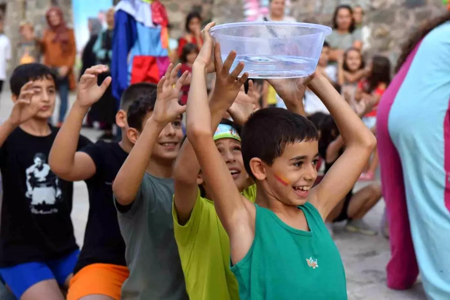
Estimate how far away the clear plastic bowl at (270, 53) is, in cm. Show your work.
Endpoints: (210, 32), (330, 32)
Real size ≈ 37.8 cm
Size in pixels = 330 - 210 = 120 px
Focal length ≈ 570 px
Distance from the camera = focal length · real size / size in pixels = 570 · 37.8 / 120 = 179.6 cm
